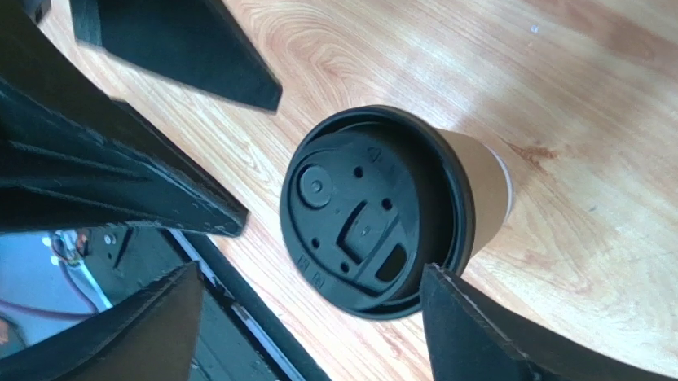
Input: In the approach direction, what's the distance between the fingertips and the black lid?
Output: Approx. 5 centimeters.
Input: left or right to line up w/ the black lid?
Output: Right.
